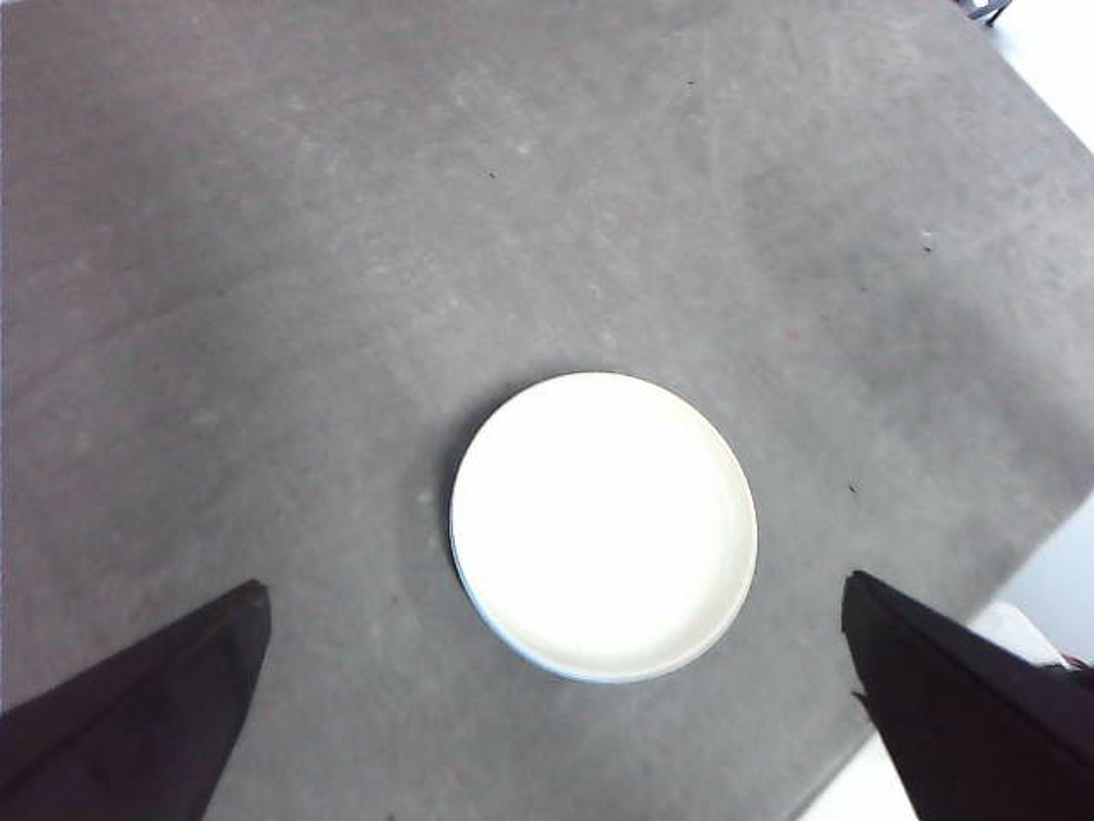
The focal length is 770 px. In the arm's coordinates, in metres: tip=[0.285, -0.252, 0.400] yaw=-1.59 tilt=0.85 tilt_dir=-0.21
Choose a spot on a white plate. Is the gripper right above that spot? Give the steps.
White plate: at (602, 525)
Spot straight below the gripper: (429, 750)
Offset right in the image: about 0.104 m
Offset up in the image: about 0.137 m
Image right, in the arm's axes = (cos(yaw), sin(yaw)) = (cos(-1.59), sin(-1.59)) = (-0.019, -1.000)
Image up, in the arm's axes = (-sin(yaw), cos(yaw)) = (1.000, -0.019)
Move = offset right * image right + offset up * image up = 0.104 * (-0.019, -1.000) + 0.137 * (1.000, -0.019) = (0.135, -0.107) m
Goal = tip + move = (0.285, -0.252) + (0.135, -0.107) = (0.420, -0.359) m
Length of the move = sqrt(0.135^2 + (-0.107)^2) = 0.172 m
Lined up (within 0.02 m)? 0.172 >= 0.02, so no
